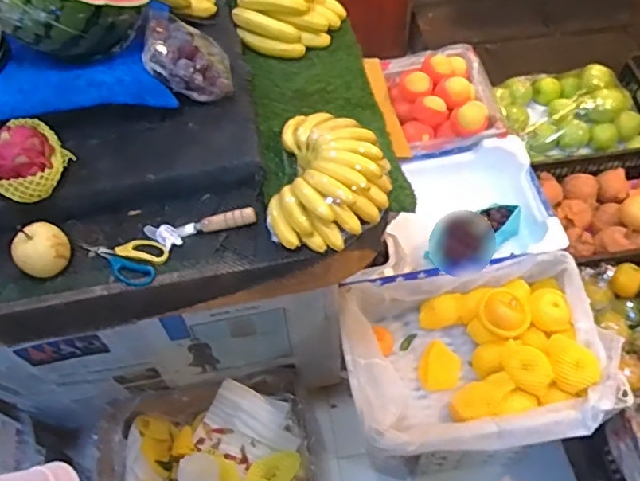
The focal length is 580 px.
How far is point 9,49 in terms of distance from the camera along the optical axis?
3.075 feet

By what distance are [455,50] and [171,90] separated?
3.470ft

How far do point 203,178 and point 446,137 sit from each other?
847 millimetres

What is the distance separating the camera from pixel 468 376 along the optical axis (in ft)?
4.30

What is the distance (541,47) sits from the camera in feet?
7.50

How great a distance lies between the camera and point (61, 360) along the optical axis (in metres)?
1.27

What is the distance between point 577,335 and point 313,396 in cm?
73.4

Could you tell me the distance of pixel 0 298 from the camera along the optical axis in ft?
2.94

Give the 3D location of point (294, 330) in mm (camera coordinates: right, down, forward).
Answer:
(-60, 208, 1350)

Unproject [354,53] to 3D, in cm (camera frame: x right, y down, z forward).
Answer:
(7.1, -38.1, 118.8)

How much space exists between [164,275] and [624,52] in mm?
1933

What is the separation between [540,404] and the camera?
1.21 meters

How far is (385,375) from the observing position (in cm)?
122.6

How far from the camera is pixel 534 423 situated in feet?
3.75

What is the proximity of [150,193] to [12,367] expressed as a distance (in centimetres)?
59.4

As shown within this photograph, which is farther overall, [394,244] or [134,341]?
[394,244]

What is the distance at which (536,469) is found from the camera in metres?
1.52

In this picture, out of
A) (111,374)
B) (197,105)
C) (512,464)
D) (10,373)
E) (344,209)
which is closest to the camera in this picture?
(344,209)

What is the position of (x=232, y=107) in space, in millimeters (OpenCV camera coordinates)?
(-148, -224, 977)

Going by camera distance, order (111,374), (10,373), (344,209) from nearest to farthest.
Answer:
(344,209) < (10,373) < (111,374)

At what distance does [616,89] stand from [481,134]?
0.53m

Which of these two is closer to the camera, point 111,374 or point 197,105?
point 197,105

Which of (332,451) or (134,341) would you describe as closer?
(134,341)
